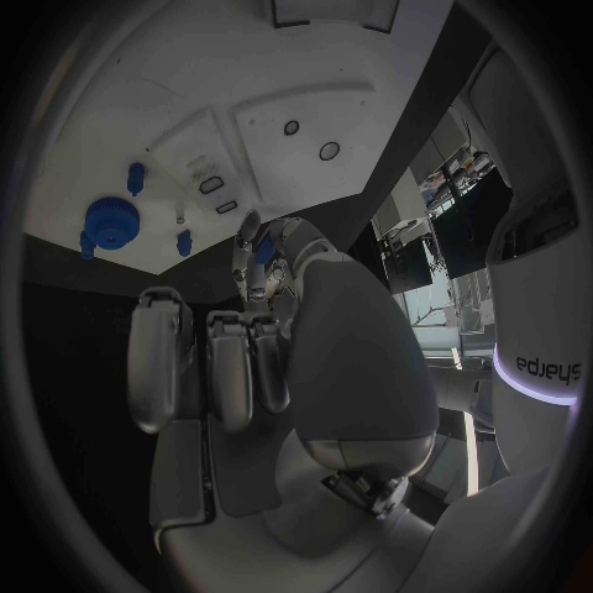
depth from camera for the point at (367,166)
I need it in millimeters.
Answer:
181 mm.
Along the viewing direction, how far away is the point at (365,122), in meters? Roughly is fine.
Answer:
Somewhere near 0.12 m.
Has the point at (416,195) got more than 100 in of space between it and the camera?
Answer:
No.
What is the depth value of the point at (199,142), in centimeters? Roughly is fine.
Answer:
Approximately 9 cm.
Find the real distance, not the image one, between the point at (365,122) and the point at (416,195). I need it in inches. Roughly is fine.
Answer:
Somewhere around 66 in.
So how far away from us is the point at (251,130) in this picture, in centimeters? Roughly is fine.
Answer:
10 cm, roughly.
